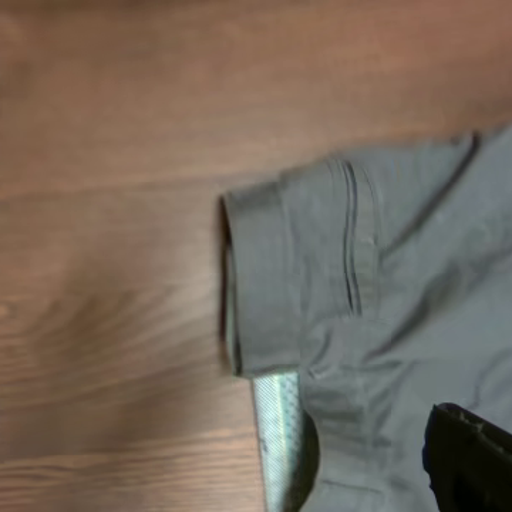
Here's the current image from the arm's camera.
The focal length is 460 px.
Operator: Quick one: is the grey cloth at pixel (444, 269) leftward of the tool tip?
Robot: no
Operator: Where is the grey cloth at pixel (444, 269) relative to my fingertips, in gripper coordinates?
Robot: right: 20.2 centimetres, down: 11.3 centimetres, forward: 28.3 centimetres
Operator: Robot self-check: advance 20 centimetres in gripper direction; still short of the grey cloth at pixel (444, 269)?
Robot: yes
